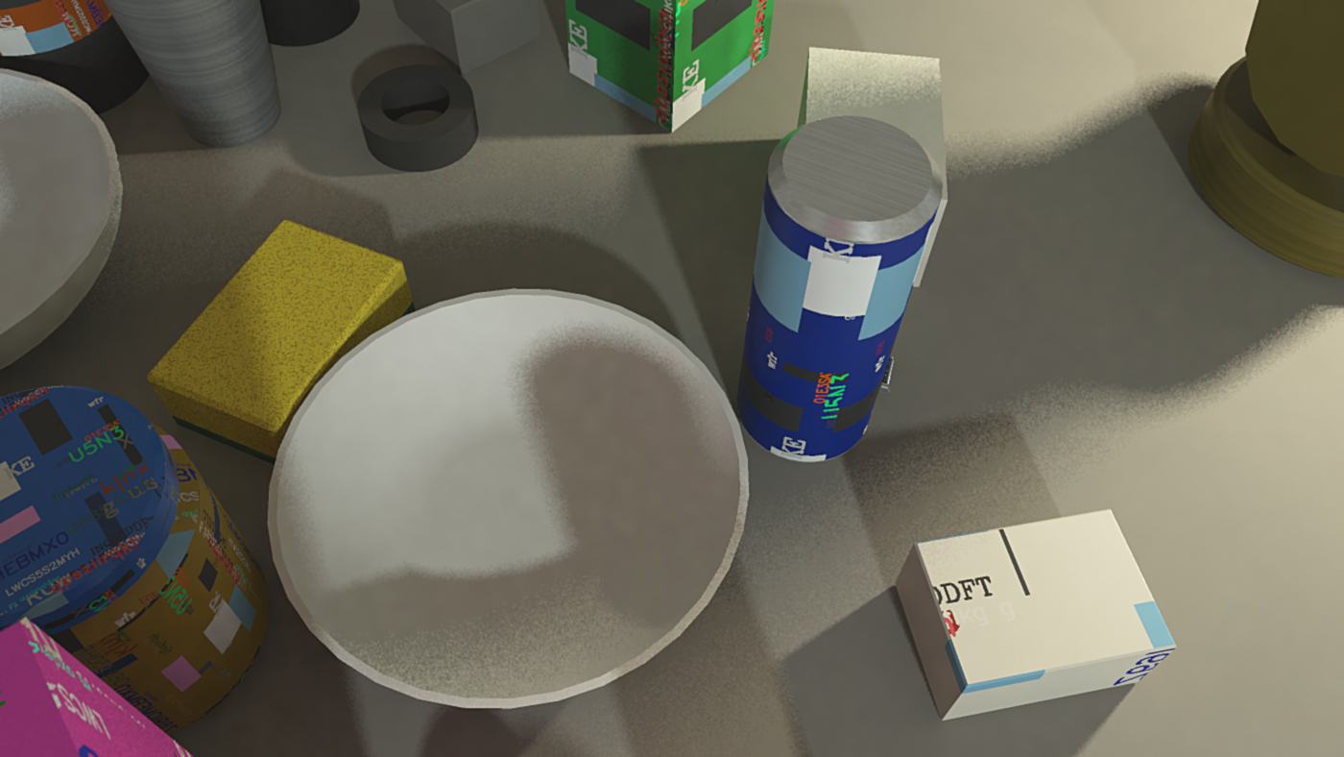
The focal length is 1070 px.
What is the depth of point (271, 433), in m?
0.387
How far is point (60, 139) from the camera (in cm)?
47.1
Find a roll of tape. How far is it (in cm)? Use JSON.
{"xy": [416, 96], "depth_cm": 52.0}
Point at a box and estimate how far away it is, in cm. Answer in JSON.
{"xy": [1030, 613], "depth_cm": 34.8}
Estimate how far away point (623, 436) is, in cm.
41.5
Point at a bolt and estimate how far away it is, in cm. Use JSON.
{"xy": [886, 379], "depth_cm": 43.8}
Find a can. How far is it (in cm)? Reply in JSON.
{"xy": [831, 280], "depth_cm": 32.6}
